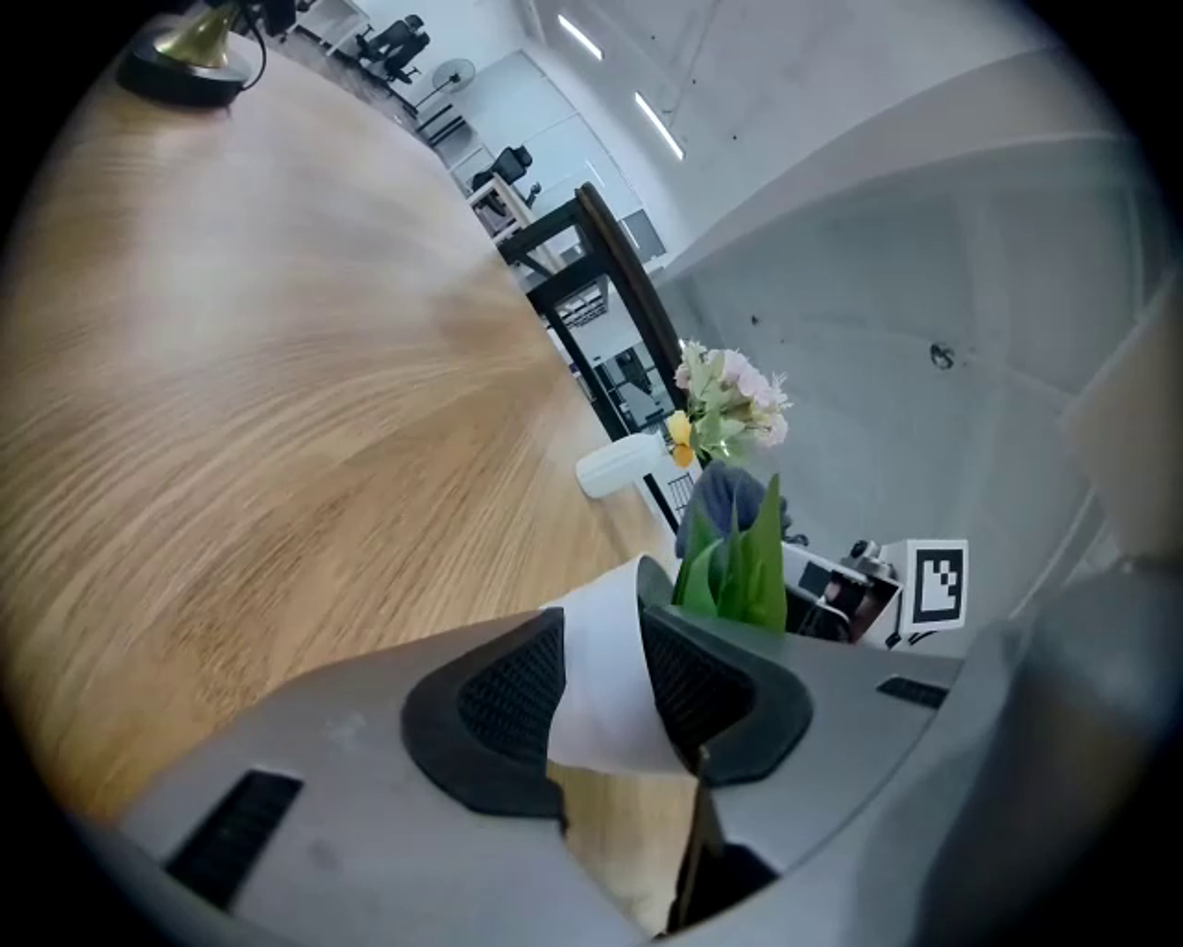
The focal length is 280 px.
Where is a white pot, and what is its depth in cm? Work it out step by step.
Location: (631, 459)
Endpoints: (612, 442), (630, 483)
Apparent span = sqrt((630 - 612)^2 + (483 - 442)^2) = 45 px
Actual span: about 5.7 cm
Distance from the camera = focal length * actual span / apparent span = 280 * 5.7 / 45 = 35.5 cm
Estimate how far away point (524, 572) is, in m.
0.196
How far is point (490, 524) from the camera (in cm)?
18.7
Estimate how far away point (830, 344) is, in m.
2.576
